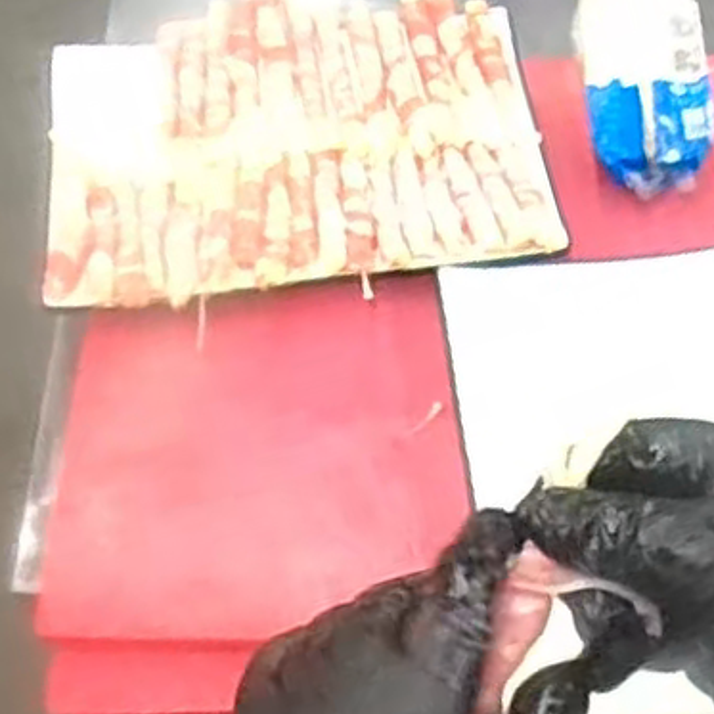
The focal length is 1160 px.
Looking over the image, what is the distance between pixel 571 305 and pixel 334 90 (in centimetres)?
21.1

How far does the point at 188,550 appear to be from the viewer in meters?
0.574

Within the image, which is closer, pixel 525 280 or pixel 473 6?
pixel 525 280

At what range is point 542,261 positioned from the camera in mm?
638

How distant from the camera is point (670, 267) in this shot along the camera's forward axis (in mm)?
633

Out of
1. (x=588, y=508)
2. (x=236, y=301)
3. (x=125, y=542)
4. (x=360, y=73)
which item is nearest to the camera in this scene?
(x=588, y=508)

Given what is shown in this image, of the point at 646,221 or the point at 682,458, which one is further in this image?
the point at 646,221

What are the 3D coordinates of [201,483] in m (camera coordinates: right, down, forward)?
(-0.079, 0.065, 0.593)

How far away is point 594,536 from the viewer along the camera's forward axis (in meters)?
0.313

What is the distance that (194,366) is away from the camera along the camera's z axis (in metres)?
0.623

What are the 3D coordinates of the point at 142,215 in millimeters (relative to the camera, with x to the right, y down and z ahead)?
(-124, -82, 668)

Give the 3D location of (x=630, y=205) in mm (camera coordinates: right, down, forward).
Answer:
(163, -90, 694)

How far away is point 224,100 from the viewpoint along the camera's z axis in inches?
28.28

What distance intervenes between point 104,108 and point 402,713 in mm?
509

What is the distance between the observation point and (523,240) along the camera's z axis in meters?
0.643

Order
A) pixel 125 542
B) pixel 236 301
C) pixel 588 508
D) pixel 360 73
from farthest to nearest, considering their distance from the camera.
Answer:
1. pixel 360 73
2. pixel 236 301
3. pixel 125 542
4. pixel 588 508

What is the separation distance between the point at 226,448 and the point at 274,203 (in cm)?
15.3

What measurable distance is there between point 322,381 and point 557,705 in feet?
1.044

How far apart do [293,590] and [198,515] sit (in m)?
0.064

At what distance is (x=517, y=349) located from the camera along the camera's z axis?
2.021ft

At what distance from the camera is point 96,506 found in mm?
589

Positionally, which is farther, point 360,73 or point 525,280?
point 360,73

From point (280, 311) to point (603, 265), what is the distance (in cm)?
17.9
